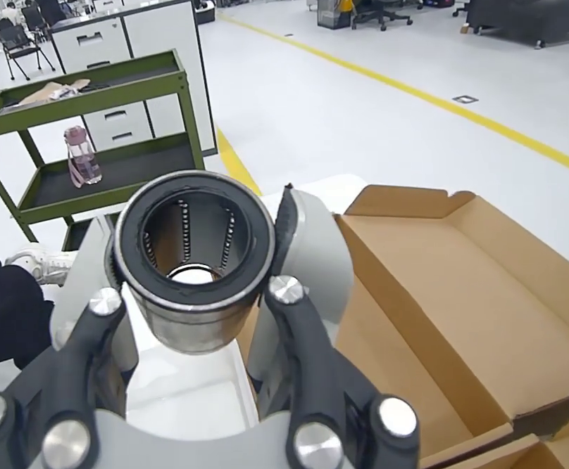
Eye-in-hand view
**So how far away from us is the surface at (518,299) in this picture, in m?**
0.486 m.

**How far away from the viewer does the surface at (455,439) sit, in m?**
0.374 m.

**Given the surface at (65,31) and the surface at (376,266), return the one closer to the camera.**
The surface at (376,266).

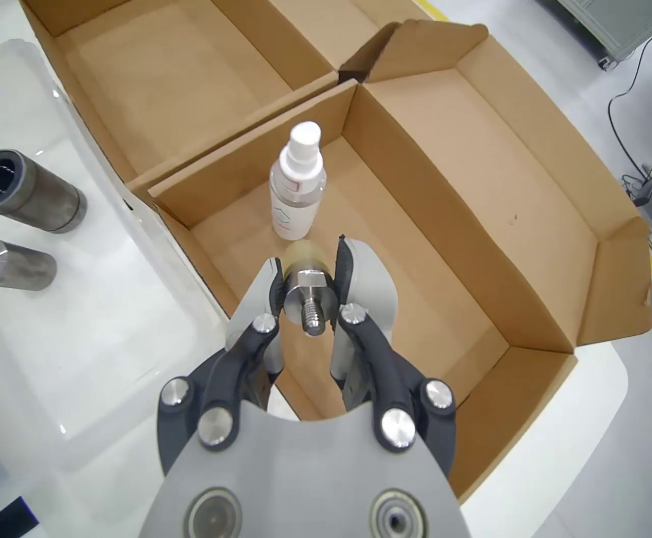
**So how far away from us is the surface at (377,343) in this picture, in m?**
0.079 m.

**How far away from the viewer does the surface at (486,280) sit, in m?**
0.237 m.

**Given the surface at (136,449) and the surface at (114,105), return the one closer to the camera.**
The surface at (136,449).

